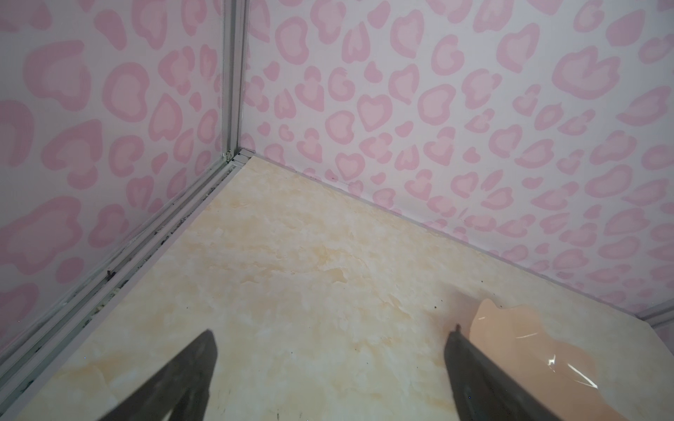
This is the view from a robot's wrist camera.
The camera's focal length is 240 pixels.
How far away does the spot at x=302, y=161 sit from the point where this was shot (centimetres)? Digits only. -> 59.8
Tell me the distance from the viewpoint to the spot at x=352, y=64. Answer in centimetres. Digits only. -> 45.5
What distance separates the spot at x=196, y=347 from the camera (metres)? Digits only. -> 0.083
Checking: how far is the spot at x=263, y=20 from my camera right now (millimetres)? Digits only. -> 446
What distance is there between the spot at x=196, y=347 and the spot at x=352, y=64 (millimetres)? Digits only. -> 491
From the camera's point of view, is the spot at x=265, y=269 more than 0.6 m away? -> No
